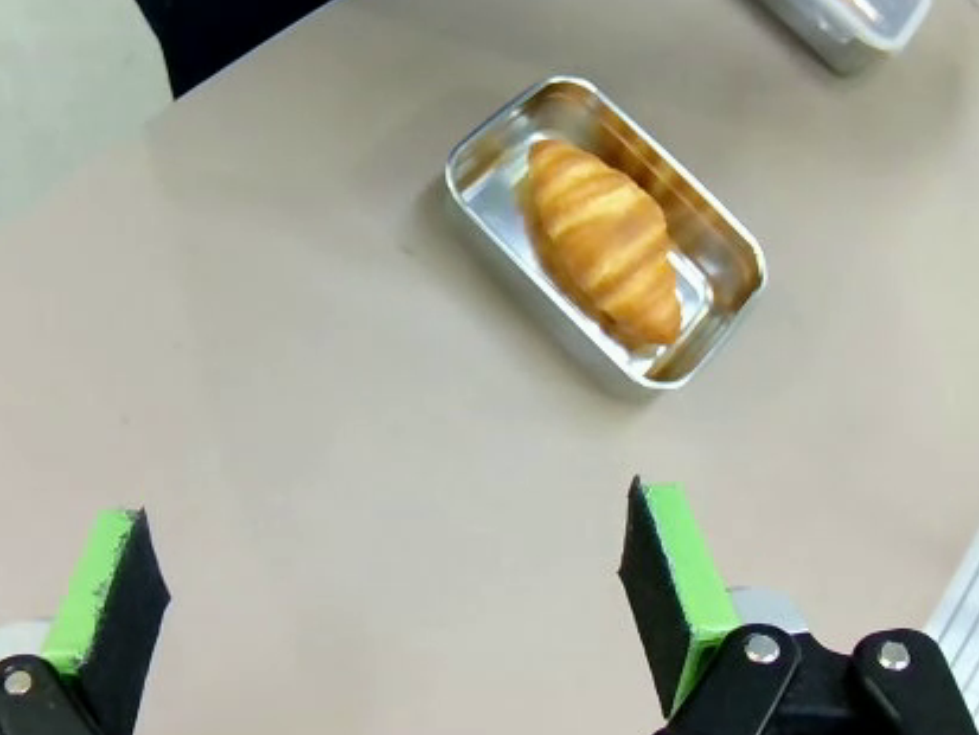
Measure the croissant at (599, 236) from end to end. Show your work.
Actual size ~ 11.6 cm
Edges: (585, 151), (616, 338)
Apparent size = sqrt((616 - 585)**2 + (338 - 151)**2) = 190 px
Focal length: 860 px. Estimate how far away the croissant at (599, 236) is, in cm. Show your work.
Distance = focal length * actual size / apparent size = 860 * 11.6 / 190 = 52.5 cm
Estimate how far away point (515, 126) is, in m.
0.54
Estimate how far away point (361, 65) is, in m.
0.56
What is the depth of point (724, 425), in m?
0.50
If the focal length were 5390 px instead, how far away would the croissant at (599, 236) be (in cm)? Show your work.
Distance = focal length * actual size / apparent size = 5390 * 11.6 / 190 = 329.1 cm
